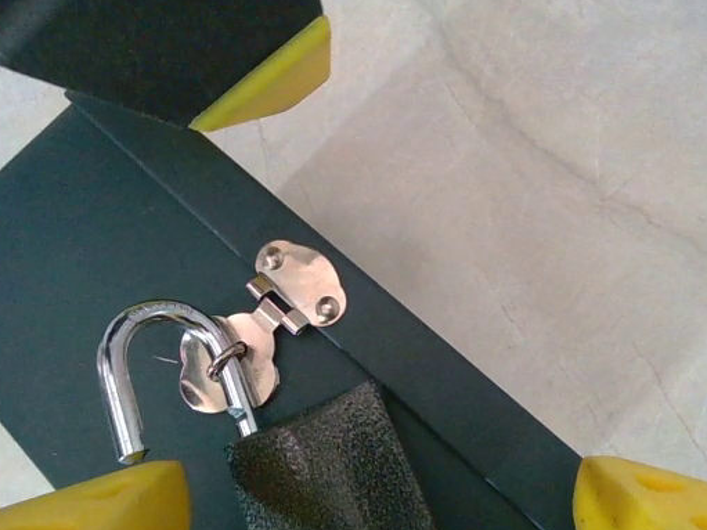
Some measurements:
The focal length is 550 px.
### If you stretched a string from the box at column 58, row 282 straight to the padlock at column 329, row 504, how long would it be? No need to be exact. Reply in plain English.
The distance of the box at column 58, row 282 from the padlock at column 329, row 504 is about 3 inches.

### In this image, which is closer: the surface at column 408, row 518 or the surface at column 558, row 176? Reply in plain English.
Between the surface at column 408, row 518 and the surface at column 558, row 176, the one more in the foreground is the surface at column 408, row 518.

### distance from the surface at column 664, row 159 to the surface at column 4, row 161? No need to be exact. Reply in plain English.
The 3D distance between the surface at column 664, row 159 and the surface at column 4, row 161 comes to 13 inches.

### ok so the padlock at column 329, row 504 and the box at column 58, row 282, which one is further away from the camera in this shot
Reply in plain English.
From the camera's viewpoint, the farther of the padlock at column 329, row 504 and the box at column 58, row 282 is the box.

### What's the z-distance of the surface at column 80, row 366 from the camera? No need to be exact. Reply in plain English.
The surface at column 80, row 366 has a depth from the camera of 5 inches.

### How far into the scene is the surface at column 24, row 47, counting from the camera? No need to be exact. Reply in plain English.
The distance between the camera and the surface at column 24, row 47 comes out to 4 inches.

